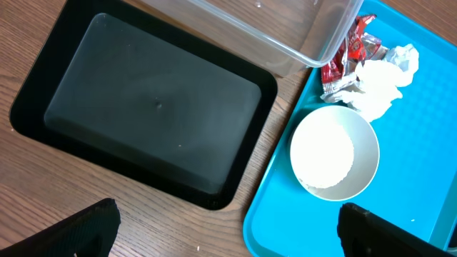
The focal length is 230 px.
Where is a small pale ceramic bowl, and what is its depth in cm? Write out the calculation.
Position in the image: (333, 115)
Opposite edges: (300, 123), (369, 183)
Size in pixels = √((369 − 300)² + (183 − 123)²) = 91 px
Actual size ≈ 11.6 cm
Distance from the camera = focal length × actual size ÷ size in pixels = 230 × 11.6 ÷ 91 = 29.3 cm
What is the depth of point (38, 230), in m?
0.291
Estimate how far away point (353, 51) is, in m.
0.314
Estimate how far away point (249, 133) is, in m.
0.320
